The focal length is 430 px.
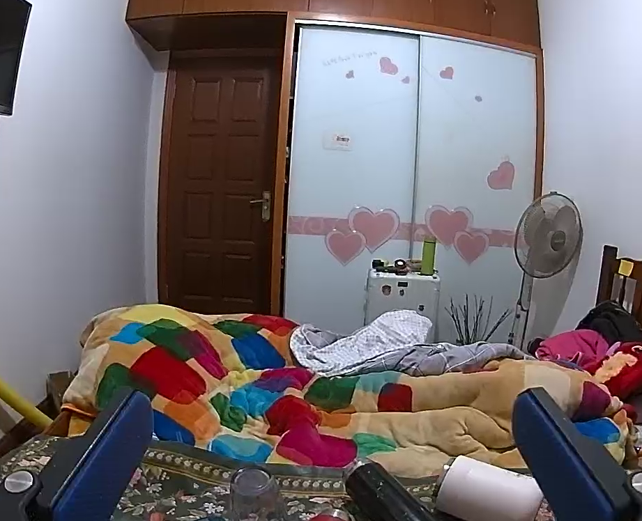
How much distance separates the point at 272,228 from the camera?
2312 mm

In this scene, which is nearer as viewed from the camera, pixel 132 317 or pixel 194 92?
pixel 132 317

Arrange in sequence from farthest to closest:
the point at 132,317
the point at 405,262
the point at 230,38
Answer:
the point at 230,38 > the point at 405,262 > the point at 132,317

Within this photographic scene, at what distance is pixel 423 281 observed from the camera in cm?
203.5

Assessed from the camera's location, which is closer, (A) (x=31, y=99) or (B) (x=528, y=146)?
(A) (x=31, y=99)

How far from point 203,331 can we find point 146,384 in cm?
31.7

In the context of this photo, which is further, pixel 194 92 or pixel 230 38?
pixel 194 92

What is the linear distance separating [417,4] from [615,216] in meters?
1.60

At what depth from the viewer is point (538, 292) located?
230.8cm

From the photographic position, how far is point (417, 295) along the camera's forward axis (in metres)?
2.05

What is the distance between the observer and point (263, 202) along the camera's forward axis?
9.487 ft

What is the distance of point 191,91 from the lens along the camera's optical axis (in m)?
2.78

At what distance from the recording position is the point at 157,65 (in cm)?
272.1

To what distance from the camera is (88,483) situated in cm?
7.9

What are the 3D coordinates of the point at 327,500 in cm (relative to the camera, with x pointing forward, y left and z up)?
(52.5, -0.7, -33.0)

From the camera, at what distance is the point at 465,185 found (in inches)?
91.04

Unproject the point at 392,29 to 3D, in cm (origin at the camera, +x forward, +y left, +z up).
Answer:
(216.7, -39.5, 131.5)

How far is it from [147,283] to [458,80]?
2.48 meters

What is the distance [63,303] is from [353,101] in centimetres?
183.3

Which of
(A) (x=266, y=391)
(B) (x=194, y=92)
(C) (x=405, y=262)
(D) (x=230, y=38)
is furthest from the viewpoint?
(B) (x=194, y=92)

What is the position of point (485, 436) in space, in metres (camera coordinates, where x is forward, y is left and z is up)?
(0.794, -0.341, -0.365)

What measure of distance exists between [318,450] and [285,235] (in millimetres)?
1670

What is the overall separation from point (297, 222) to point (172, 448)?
174.5 centimetres
